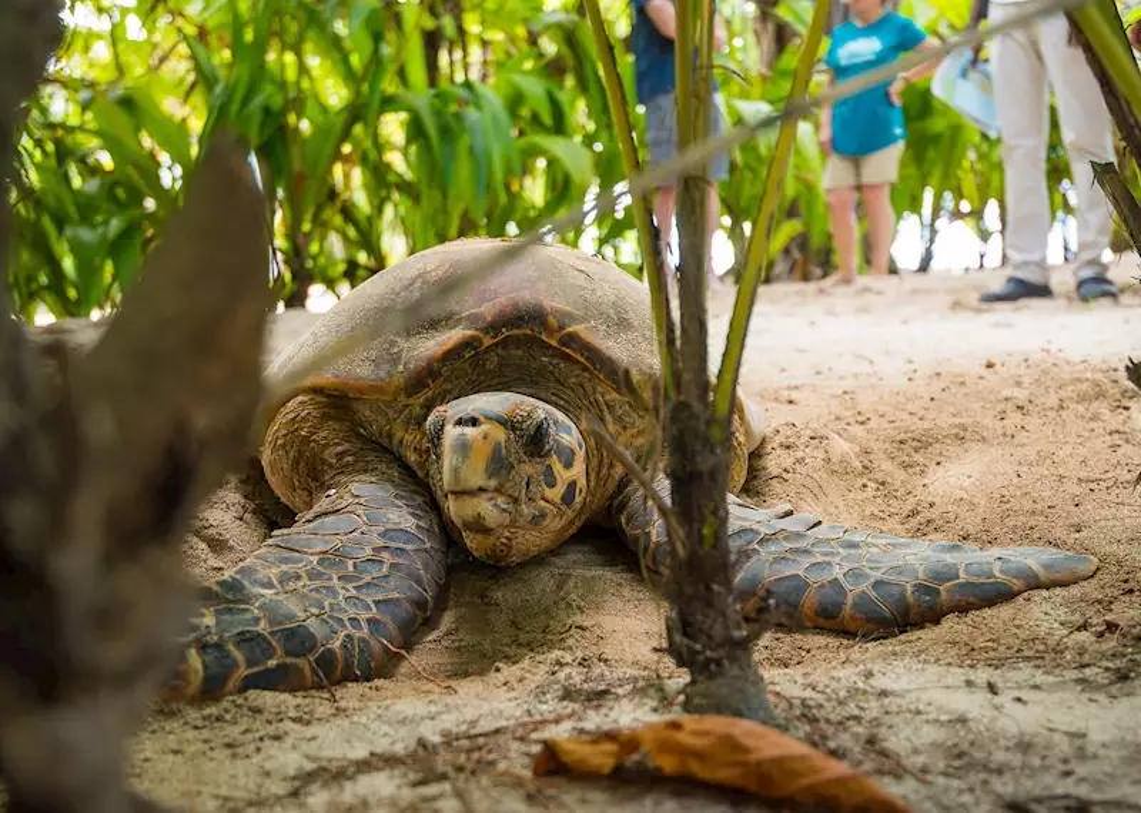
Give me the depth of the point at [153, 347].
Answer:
~1025 mm
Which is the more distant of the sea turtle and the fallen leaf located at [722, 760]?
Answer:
The sea turtle
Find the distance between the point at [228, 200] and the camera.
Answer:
~1043 mm
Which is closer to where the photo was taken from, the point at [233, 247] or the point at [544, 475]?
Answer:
The point at [233, 247]
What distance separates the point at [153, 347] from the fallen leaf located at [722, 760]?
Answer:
~537 mm
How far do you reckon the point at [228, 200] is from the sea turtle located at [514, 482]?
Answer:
~814 mm
